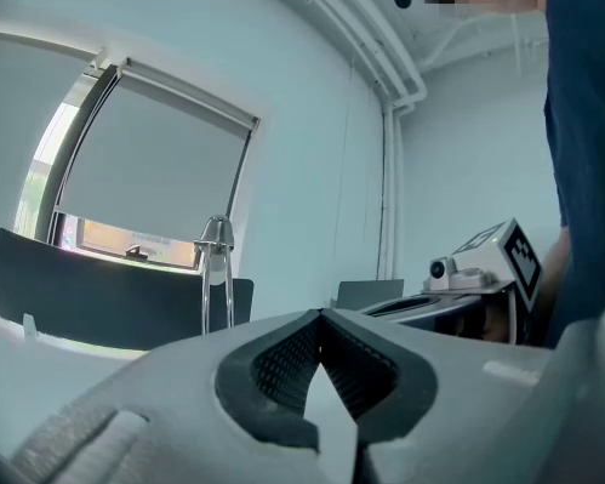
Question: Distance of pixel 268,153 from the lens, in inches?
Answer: about 30.2 inches

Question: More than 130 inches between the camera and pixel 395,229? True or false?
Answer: false

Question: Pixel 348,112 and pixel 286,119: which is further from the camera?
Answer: pixel 348,112

